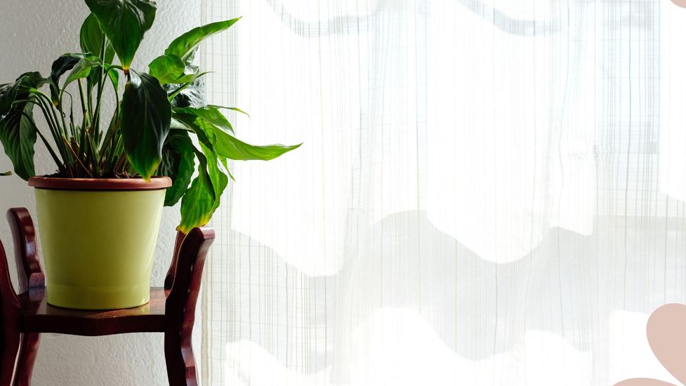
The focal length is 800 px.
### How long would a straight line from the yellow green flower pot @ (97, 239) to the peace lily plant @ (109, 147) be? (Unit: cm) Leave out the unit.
13.9

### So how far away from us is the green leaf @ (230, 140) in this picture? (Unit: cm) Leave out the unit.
116.6

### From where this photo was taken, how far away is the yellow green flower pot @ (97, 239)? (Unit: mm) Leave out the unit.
1117

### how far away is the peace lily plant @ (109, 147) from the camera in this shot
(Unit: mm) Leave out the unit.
1171

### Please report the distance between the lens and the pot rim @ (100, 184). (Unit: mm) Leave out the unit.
1098

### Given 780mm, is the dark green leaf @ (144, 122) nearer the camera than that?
no

